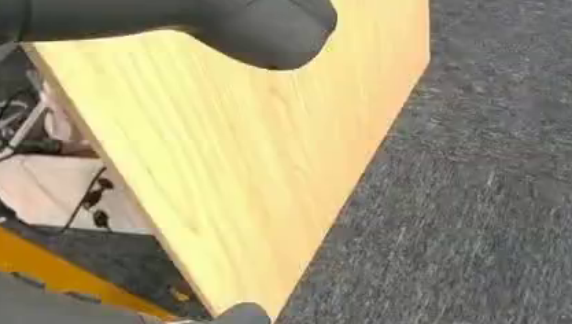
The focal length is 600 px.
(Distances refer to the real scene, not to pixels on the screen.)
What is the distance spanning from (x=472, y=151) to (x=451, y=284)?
218 mm

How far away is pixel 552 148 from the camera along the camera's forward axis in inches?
32.16

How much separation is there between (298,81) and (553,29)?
23.09 inches

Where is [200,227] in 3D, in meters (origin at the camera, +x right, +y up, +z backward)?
(-0.075, -0.059, -0.540)

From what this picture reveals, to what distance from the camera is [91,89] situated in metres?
0.392

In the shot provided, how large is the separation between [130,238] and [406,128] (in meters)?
0.431

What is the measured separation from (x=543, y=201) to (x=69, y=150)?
64.8cm

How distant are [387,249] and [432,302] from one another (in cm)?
9.2

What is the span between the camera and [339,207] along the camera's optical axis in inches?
31.51

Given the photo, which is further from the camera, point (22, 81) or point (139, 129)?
point (22, 81)

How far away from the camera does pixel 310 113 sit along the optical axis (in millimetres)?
656

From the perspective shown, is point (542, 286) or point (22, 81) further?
point (22, 81)

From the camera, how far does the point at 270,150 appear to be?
0.604 metres

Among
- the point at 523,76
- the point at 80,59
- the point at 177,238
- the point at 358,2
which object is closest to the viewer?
the point at 80,59

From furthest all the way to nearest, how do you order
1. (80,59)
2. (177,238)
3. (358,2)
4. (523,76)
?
(523,76) > (358,2) > (177,238) > (80,59)

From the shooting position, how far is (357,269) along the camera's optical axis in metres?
0.740

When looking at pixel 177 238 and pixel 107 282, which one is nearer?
pixel 177 238

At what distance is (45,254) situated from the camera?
0.872m

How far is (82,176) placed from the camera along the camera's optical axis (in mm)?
814

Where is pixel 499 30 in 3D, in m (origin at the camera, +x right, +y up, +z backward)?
(0.365, 0.223, -0.993)

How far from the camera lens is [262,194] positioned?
615mm

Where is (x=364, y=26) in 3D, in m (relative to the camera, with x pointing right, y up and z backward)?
(0.094, 0.160, -0.709)

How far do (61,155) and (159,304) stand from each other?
0.238 metres
